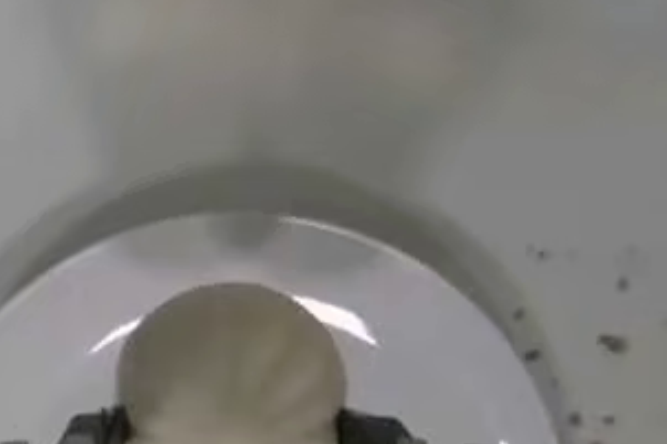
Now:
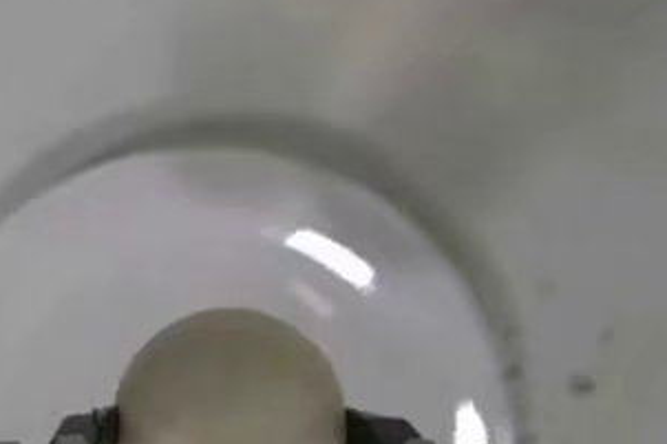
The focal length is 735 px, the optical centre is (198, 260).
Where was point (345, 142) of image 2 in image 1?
[290, 170]
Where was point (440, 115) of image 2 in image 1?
[379, 114]
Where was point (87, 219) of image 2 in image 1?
[47, 332]
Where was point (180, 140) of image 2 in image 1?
[120, 219]
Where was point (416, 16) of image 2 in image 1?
[322, 22]
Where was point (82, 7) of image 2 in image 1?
out of view
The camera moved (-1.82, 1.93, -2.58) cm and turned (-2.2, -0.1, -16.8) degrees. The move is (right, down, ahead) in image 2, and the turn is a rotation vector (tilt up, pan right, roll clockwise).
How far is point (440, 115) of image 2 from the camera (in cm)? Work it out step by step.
In image 1: (379, 114)
Lens distortion: small
Without the rotation = (379, 114) rotated by (2.2, 0.1, 16.8) degrees = (420, 144)
Parallax in y = 144 - 115 = 29 px
Pixels from centre = 144 - 260 = -116 px
Depth = (focal length · move down - pixels from centre · move ahead) / parallax = (735 · 1.93 - (-116) · (-2.58)) / 29 = (1418.55 - 299.28) / 29 = 1119.27 / 29 = 38.6 cm
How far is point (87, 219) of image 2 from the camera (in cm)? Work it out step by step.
In image 1: (47, 332)
Lens distortion: small
Without the rotation = (47, 332) rotated by (2.2, 0.1, 16.8) degrees = (38, 258)
Parallax in x = 38 - 87 = -49 px
Pixels from centre = 38 - 198 = -160 px
Depth = (focal length · move right - pixels from centre · move ahead) / parallax = (735 · (-1.82) - (-160) · (-2.58)) / (-49) = (-1337.7 - 412.8) / (-49) = -1750.5 / (-49) = 35.7 cm
